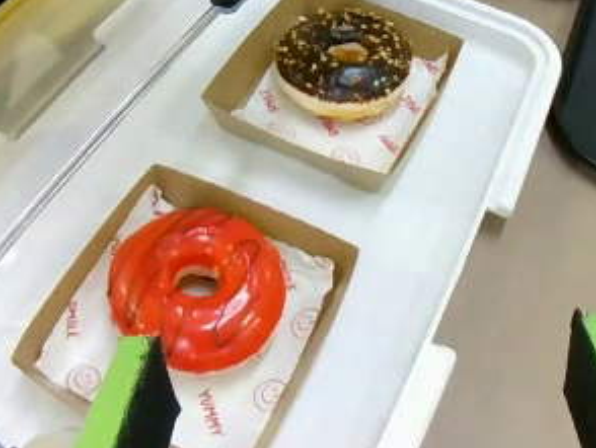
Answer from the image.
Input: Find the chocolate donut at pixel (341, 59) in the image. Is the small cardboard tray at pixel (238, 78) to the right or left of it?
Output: left
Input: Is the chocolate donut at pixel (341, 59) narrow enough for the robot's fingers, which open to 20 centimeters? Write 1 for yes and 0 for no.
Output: 1
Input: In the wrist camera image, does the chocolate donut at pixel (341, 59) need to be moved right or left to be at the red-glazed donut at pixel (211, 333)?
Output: left
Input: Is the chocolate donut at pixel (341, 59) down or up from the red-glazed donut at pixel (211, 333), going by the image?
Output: up
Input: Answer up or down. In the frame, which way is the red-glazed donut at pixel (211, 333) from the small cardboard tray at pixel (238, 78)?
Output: down
